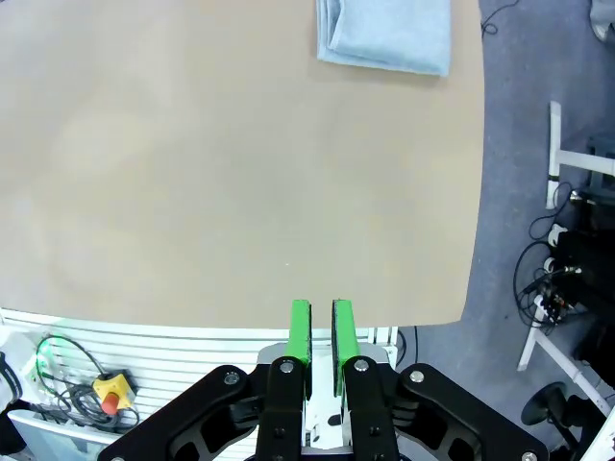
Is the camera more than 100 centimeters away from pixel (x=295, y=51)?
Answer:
No.
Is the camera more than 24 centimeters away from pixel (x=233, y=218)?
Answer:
Yes.
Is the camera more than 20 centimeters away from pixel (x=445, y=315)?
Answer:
Yes.
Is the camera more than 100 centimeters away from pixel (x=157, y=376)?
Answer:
No.
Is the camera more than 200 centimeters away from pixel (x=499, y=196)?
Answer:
No.
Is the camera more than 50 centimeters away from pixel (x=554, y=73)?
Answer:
Yes.
